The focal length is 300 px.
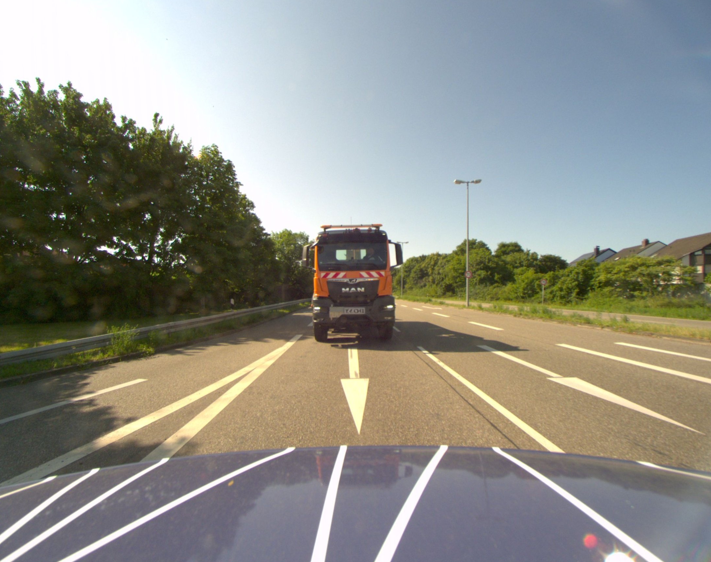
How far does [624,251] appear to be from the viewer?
218ft

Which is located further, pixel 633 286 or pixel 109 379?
pixel 633 286

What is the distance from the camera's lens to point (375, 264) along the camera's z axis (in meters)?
8.90

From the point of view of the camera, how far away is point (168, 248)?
1898cm

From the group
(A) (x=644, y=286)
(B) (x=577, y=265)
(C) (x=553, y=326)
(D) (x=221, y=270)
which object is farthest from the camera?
(B) (x=577, y=265)

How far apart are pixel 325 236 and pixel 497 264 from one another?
163 ft

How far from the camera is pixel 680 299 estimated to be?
2617 centimetres

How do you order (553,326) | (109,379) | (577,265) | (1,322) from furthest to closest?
(577,265)
(1,322)
(553,326)
(109,379)

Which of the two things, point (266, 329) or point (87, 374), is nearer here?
point (87, 374)

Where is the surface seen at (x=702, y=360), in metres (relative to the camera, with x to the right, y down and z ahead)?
(7.38, 1.71, 6.55)

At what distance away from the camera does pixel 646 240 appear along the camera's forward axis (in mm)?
60697

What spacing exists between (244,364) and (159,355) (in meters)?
3.11

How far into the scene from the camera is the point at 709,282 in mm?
20137

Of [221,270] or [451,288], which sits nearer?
[221,270]

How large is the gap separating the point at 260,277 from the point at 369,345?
21.3 m

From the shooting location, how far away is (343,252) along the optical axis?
10030 millimetres

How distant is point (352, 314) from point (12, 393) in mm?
7043

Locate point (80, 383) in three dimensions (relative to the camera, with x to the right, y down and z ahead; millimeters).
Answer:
(-5641, 2090, 5747)

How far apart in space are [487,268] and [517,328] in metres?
44.5

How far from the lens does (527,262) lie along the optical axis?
58.3 metres

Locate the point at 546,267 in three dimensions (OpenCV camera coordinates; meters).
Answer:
(36.76, -2.51, 59.31)

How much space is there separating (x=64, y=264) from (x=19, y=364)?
10.2 metres

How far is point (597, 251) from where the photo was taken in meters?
69.9
